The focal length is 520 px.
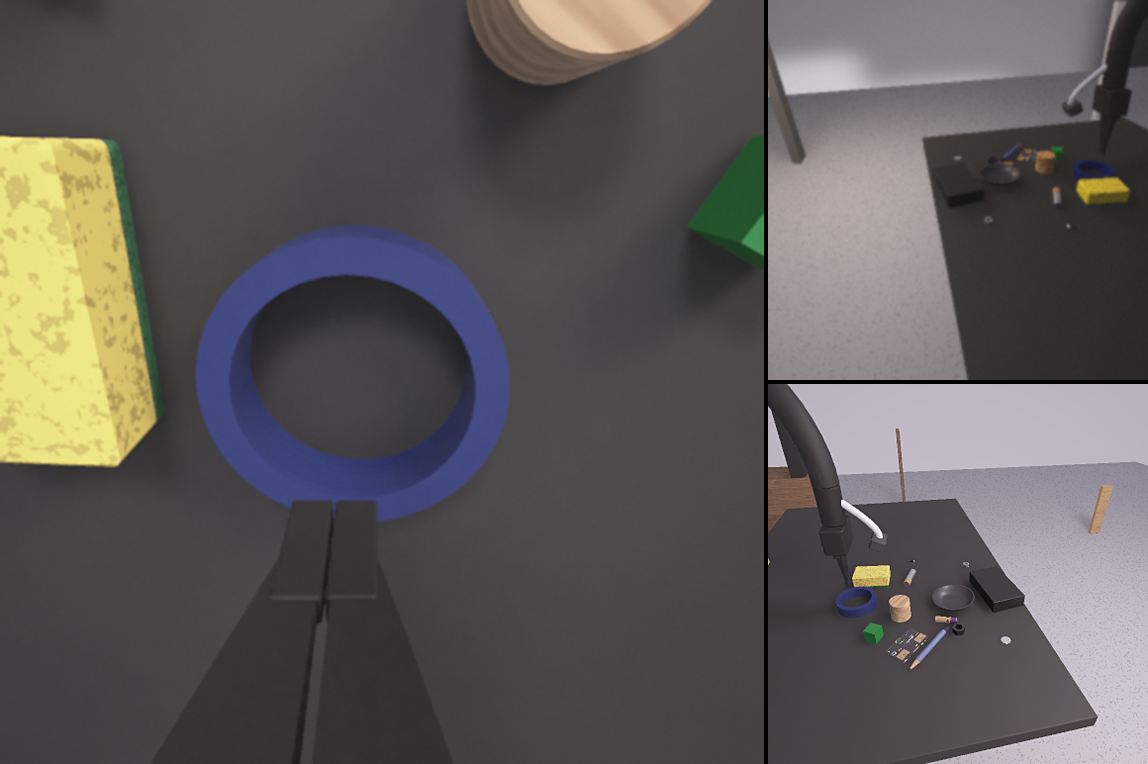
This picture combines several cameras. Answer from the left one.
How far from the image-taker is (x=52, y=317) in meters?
0.141

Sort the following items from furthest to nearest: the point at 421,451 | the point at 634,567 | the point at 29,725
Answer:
1. the point at 29,725
2. the point at 634,567
3. the point at 421,451

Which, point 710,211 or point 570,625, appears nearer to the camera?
point 710,211

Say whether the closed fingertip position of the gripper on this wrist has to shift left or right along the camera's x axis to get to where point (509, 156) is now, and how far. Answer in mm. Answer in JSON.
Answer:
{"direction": "right", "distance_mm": 49}

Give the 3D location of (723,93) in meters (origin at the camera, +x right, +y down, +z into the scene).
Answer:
(0.095, -0.080, 0.145)

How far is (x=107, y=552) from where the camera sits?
0.223 meters

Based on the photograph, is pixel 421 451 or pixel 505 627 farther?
pixel 505 627

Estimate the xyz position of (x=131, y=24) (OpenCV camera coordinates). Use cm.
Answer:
(-6.9, -9.8, 14.4)

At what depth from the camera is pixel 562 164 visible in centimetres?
15.4

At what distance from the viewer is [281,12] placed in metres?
0.141

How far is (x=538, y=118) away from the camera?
5.89 inches

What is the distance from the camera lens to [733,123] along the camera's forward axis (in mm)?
148

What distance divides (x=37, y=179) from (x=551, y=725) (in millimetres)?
305

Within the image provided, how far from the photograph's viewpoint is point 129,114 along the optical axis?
153mm

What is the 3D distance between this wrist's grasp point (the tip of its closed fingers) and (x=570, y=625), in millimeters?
159

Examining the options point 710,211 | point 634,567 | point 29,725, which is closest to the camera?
point 710,211

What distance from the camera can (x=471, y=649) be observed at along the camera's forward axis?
0.239 meters

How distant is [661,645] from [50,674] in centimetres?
29.0

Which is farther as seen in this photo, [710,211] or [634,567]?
[634,567]

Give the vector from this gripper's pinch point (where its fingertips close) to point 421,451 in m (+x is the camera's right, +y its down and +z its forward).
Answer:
(0.026, -0.007, 0.062)

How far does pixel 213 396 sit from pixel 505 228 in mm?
105

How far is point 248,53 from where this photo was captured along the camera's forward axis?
0.146m

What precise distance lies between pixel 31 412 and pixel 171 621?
131 millimetres

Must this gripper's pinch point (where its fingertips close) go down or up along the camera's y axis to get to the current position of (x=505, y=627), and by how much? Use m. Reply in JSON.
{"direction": "down", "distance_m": 0.077}

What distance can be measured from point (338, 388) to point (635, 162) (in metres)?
0.117

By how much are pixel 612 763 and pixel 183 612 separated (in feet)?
0.755

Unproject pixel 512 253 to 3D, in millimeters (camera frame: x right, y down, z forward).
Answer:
(41, -41, 165)
